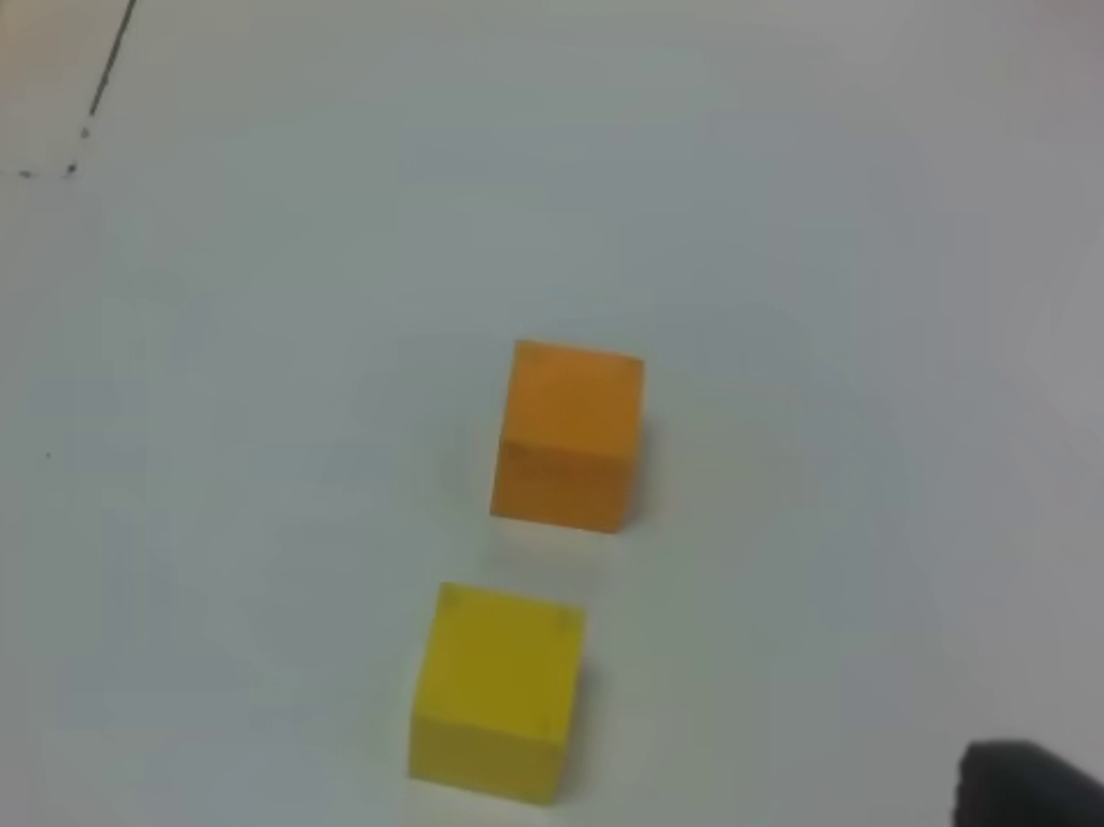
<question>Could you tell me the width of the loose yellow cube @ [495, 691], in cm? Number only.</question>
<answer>4.0</answer>
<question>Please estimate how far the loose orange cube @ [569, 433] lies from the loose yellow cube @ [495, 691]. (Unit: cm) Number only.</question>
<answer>9.0</answer>
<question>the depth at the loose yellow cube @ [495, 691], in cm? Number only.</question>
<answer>36.3</answer>
